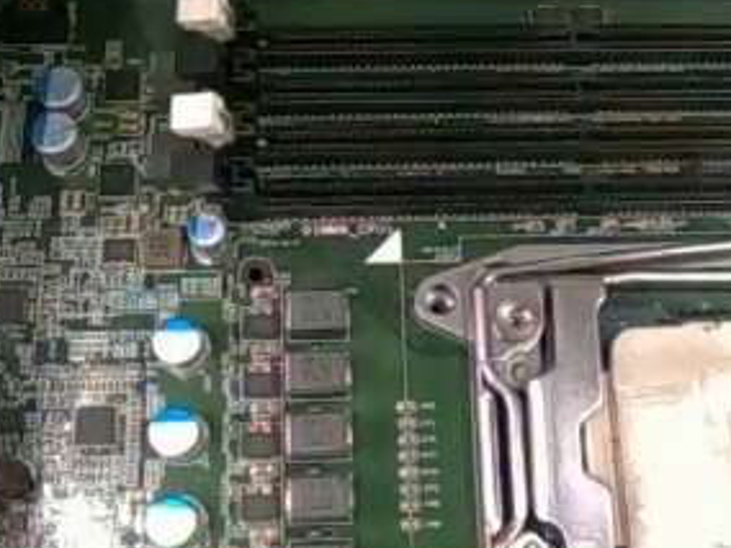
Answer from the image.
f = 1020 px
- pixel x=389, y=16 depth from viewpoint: 19.9cm
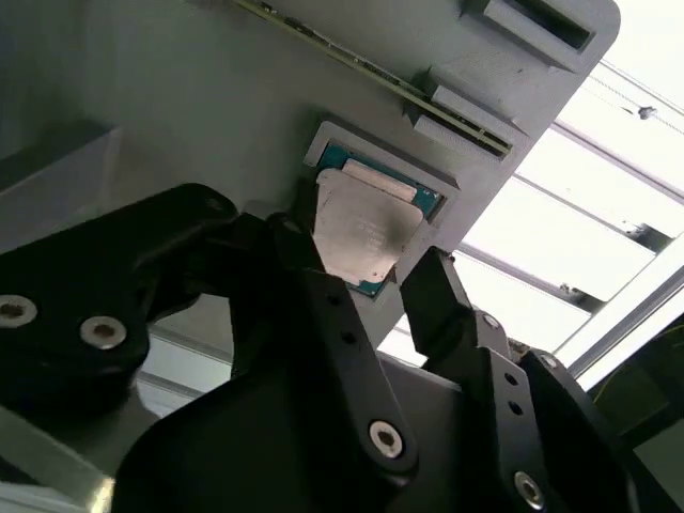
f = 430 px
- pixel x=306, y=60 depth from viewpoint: 14.6cm
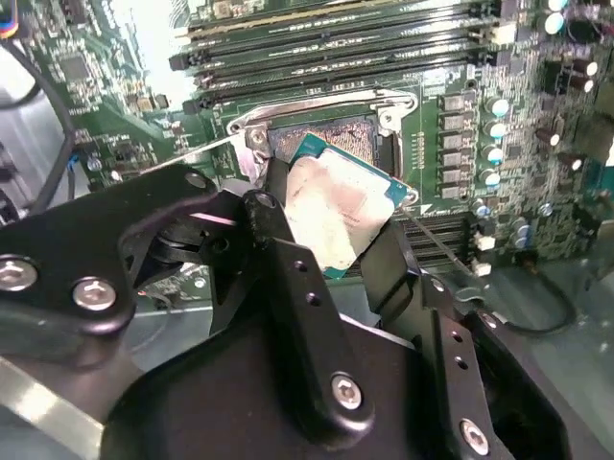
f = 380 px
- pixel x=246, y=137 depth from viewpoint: 20.7cm
